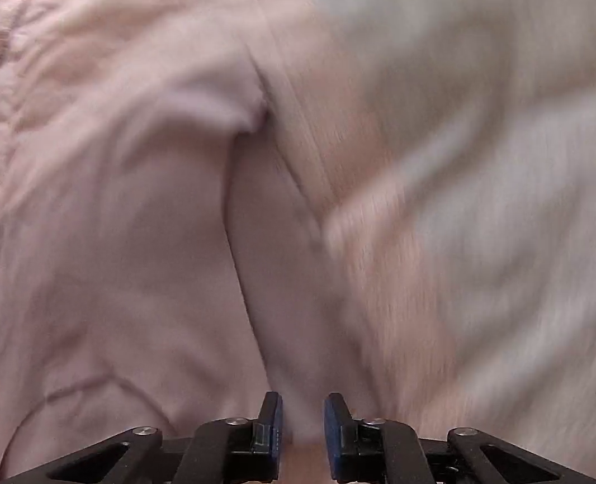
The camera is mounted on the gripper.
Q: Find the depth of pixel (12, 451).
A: 0.223 meters.
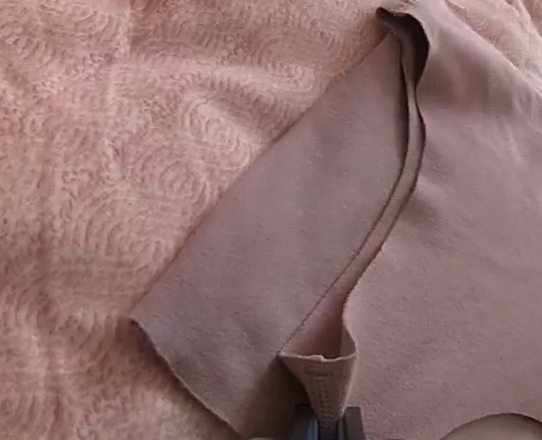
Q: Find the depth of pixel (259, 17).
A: 0.204 meters.
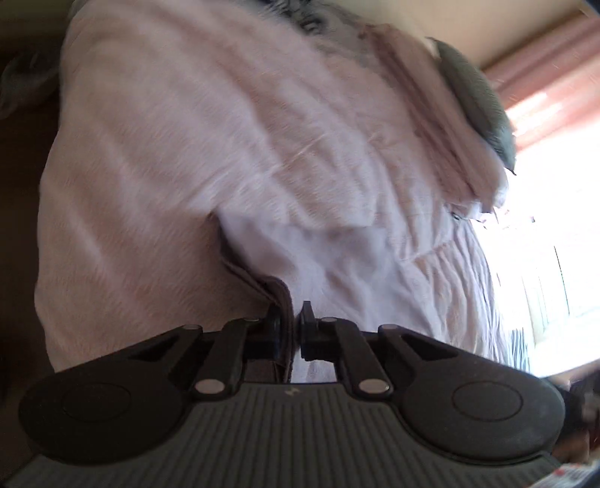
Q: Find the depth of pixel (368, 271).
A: 0.274 meters.
